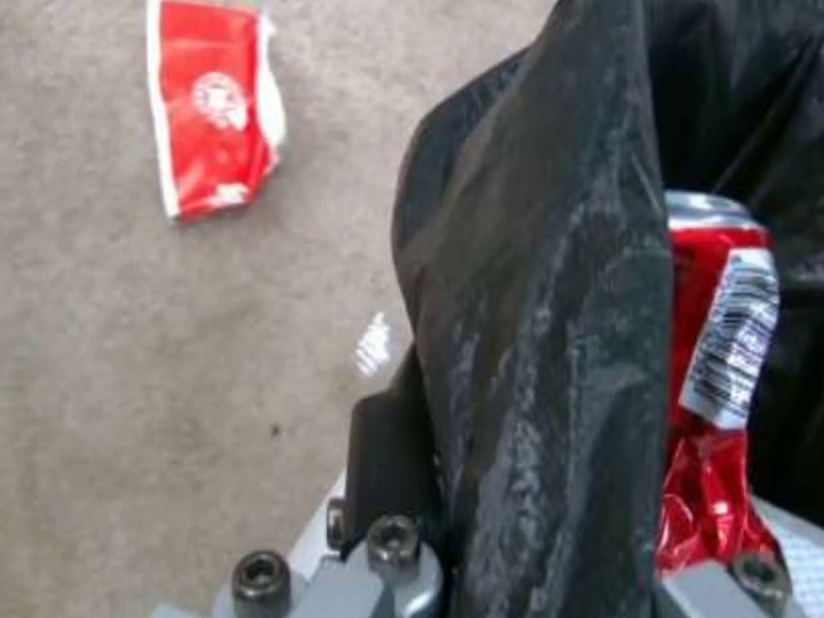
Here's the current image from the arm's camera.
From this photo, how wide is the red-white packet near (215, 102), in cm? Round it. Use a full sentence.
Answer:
The real-world width of the red-white packet near (215, 102) is close to 10 cm.
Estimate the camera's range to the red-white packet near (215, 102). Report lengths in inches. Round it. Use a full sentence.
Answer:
The distance between the lens and the red-white packet near (215, 102) is 20 in.
